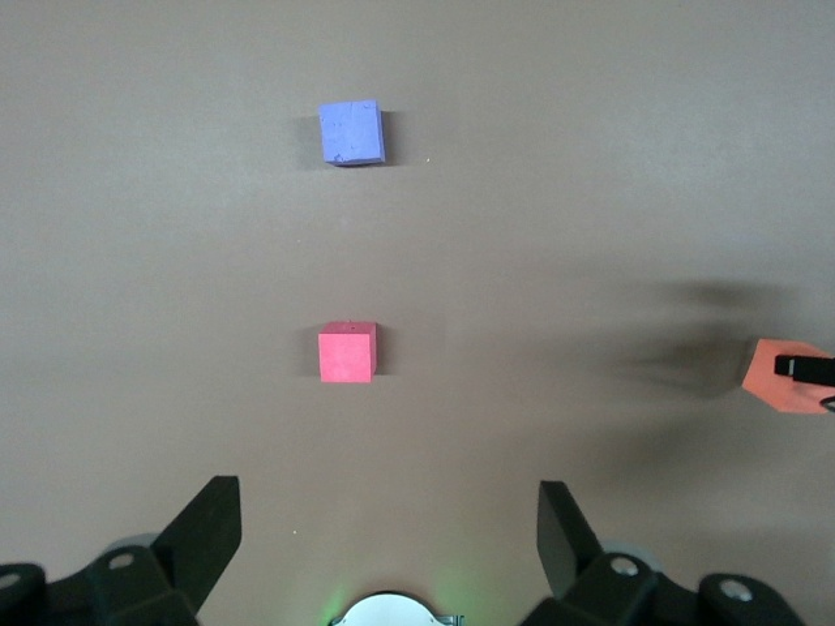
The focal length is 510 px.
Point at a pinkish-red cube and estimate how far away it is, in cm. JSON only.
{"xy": [346, 342], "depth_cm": 58.2}
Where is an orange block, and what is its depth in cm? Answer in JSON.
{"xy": [789, 397], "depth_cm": 53.5}
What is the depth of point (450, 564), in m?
0.709
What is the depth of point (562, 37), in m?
0.562
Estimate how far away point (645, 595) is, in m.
0.097
